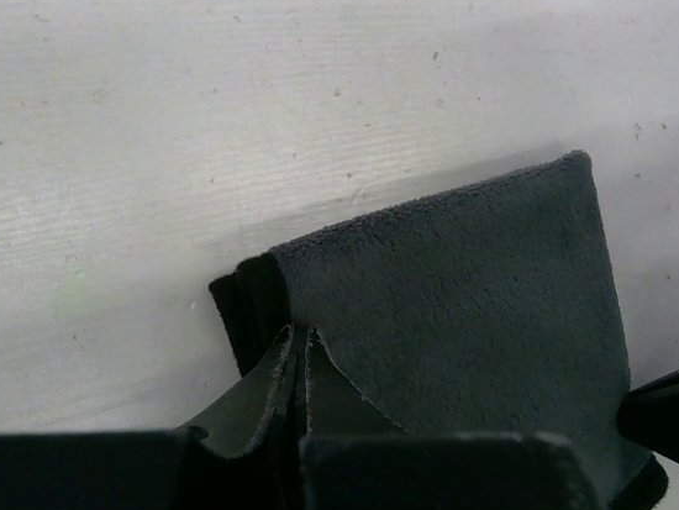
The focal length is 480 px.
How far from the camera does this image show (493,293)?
18.4 cm

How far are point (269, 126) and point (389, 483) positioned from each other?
15.6 centimetres

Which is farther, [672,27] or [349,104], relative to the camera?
[672,27]

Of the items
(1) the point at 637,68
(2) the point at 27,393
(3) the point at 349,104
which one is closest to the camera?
(2) the point at 27,393

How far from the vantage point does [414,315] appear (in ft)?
0.567

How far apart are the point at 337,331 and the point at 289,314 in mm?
18

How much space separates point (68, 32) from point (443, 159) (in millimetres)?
140

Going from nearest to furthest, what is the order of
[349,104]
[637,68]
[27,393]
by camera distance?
[27,393] → [349,104] → [637,68]

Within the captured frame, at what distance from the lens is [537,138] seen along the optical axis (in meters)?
0.202

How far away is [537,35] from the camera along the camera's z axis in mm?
203

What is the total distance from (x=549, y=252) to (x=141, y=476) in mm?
191

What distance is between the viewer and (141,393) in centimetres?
16.0

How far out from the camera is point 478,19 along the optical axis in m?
0.195

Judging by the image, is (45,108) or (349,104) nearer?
(45,108)

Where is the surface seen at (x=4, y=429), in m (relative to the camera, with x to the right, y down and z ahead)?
(-0.106, 0.055, 0.149)

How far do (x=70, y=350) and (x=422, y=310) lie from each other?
12.0 cm

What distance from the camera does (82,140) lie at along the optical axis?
0.156 m

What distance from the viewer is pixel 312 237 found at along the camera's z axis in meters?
0.166

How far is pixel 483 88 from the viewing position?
196 mm

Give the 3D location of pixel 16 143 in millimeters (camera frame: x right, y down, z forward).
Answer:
(-104, -36, 151)

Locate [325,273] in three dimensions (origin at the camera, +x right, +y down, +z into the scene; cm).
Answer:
(-0.5, 0.6, 16.2)

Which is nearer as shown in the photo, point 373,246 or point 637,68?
point 373,246

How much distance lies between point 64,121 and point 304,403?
129 mm
